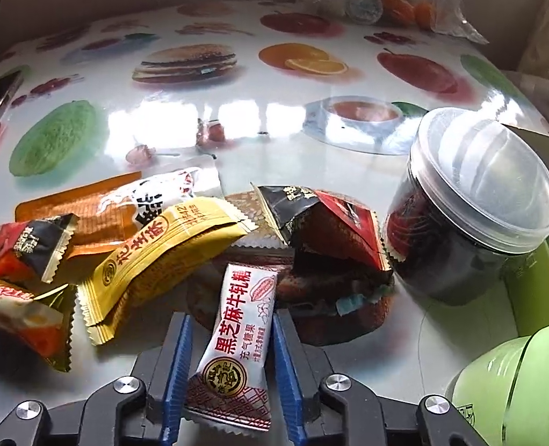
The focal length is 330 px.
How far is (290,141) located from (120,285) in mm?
129

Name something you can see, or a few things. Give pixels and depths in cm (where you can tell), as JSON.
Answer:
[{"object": "clear-lidded jar", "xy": [470, 218]}, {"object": "white sesame candy packet", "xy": [237, 343], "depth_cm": 10.5}]

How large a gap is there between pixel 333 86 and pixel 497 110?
0.544 feet

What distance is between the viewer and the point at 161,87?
0.784 feet

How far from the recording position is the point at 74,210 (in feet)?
0.505

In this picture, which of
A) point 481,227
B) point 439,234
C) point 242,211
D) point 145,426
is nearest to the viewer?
point 145,426

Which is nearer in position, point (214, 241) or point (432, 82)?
point (214, 241)

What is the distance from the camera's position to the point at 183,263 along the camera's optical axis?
0.409 feet

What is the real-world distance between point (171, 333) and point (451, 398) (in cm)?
11.3

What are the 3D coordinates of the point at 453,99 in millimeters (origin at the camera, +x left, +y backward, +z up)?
(-161, -247, 108)

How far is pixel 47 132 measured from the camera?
0.206 metres

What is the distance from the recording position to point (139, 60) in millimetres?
276

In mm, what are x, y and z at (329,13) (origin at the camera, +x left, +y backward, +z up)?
(-79, -357, 265)

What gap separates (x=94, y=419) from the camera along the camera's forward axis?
0.057 m

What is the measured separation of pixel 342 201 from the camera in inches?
5.92

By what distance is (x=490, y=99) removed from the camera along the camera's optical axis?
258mm

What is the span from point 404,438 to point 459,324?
8.3 centimetres

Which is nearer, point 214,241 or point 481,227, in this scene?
point 481,227
